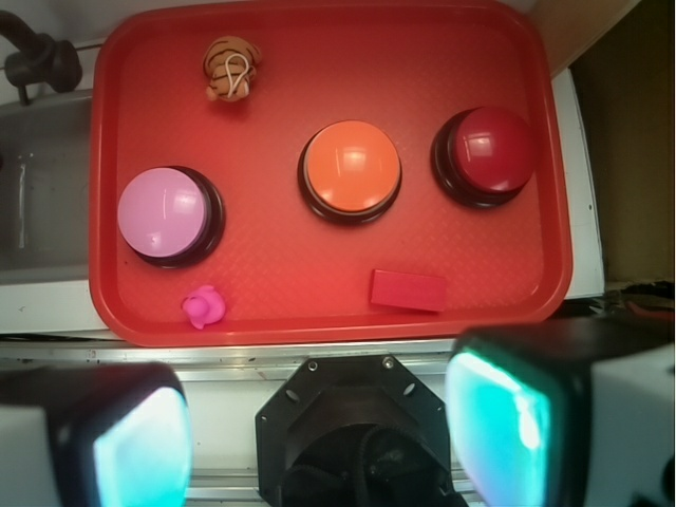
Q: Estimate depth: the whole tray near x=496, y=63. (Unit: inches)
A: Roughly 11.7 inches.
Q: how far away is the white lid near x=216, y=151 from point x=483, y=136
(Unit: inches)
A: I don't see a white lid.
